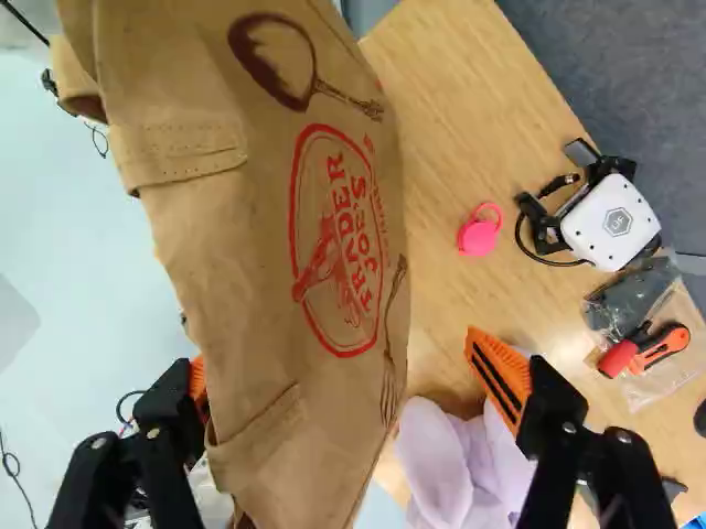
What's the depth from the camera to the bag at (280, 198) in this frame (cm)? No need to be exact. Estimated at 14 cm.
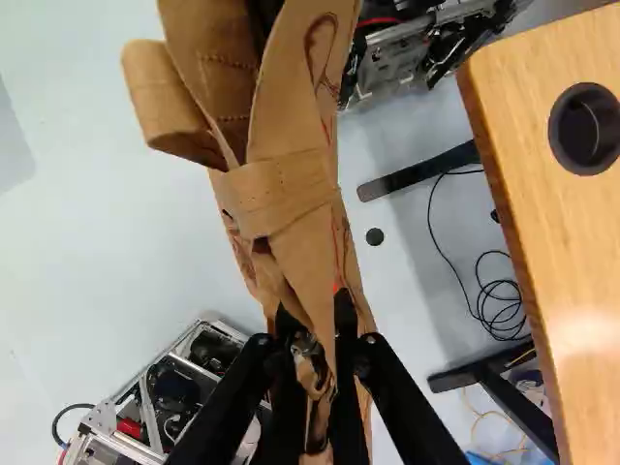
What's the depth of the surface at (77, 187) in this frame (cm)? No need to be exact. Estimated at 88 cm.
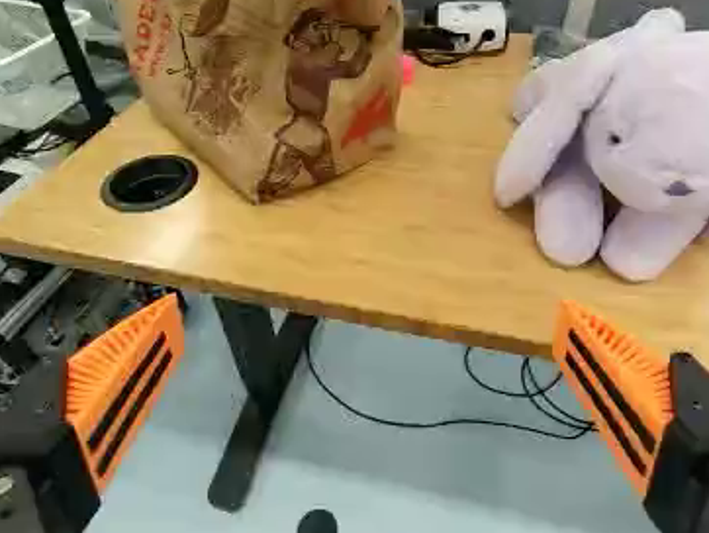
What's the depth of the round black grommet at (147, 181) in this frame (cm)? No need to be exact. Estimated at 48 cm.
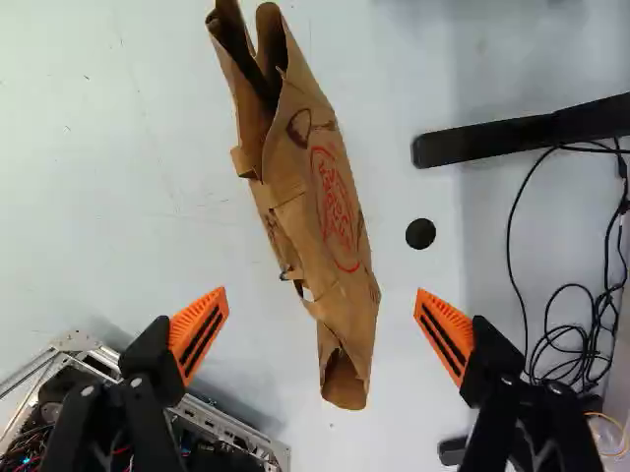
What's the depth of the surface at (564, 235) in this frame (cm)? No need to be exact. Estimated at 59 cm.
